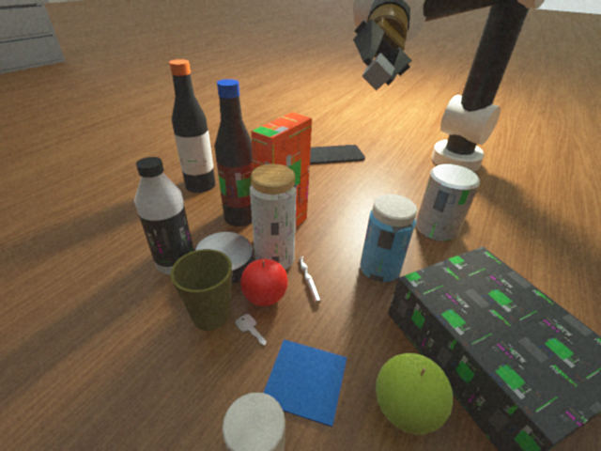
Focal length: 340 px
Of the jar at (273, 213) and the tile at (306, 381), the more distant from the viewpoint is the jar.
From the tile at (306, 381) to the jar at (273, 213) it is 20.1 cm.
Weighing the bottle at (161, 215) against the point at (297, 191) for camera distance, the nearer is the bottle at (161, 215).
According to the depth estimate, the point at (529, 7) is 58.9 cm from the camera.
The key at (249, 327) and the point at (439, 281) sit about 24.0 cm from each other.
